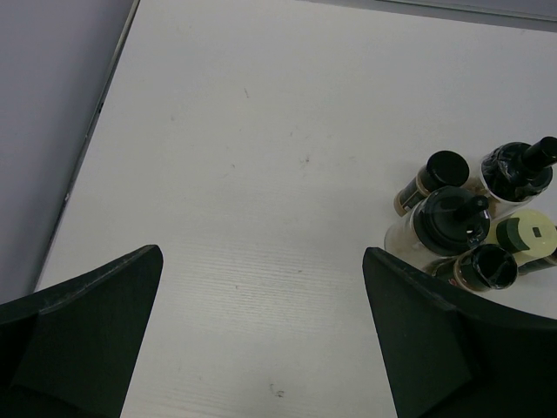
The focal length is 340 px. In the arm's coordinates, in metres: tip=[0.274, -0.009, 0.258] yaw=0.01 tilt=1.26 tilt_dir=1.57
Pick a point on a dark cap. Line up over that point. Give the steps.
Dark cap: pixel (447, 169)
Where the gripper would land: (262, 312)
Offset right in the image ~ 0.176 m
Offset up in the image ~ 0.123 m
Image right, in the arm's axes = (cos(yaw), sin(yaw)) = (cos(0.01), sin(0.01)) = (1.000, 0.010)
Image up, in the arm's axes = (-sin(yaw), cos(yaw)) = (-0.010, 1.000)
Move = offset right * image right + offset up * image up = 0.176 * (1.000, 0.010) + 0.123 * (-0.010, 1.000) = (0.175, 0.125) m
New position = tip + move = (0.274, -0.009) + (0.175, 0.125) = (0.449, 0.116) m
Distance to move = sqrt(0.175**2 + 0.125**2) = 0.215 m
Lined up before the move (within 0.02 m)? 0.215 >= 0.02, so no
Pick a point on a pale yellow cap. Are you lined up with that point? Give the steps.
Pale yellow cap: pixel (525, 232)
Where the gripper would land: (262, 312)
Offset right in the image ~ 0.237 m
Offset up in the image ~ 0.060 m
Image right, in the arm's axes = (cos(yaw), sin(yaw)) = (cos(0.01), sin(0.01)) = (1.000, 0.010)
Image up, in the arm's axes = (-sin(yaw), cos(yaw)) = (-0.010, 1.000)
Move = offset right * image right + offset up * image up = 0.237 * (1.000, 0.010) + 0.060 * (-0.010, 1.000) = (0.236, 0.062) m
New position = tip + move = (0.274, -0.009) + (0.236, 0.062) = (0.510, 0.053) m
Distance to move = sqrt(0.236**2 + 0.062**2) = 0.244 m
Lined up (within 0.02 m)? 0.244 >= 0.02, so no
